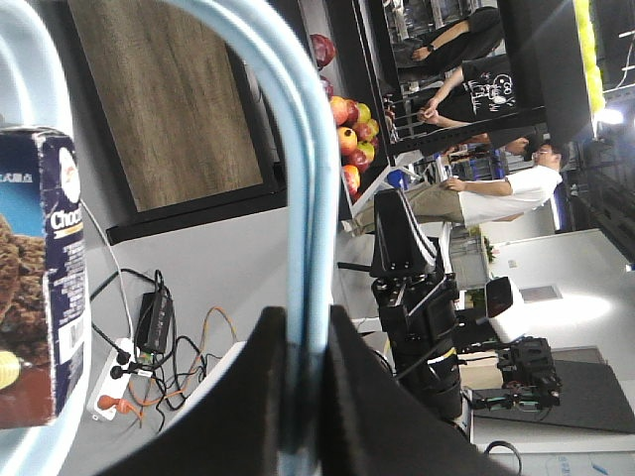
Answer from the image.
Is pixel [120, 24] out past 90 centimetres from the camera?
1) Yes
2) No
1)

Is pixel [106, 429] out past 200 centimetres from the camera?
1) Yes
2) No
2)

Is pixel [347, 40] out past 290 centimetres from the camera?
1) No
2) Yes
1)

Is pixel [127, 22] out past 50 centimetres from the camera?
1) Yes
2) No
1)

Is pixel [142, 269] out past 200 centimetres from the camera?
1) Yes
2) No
2)

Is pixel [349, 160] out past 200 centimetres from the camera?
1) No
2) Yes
1)

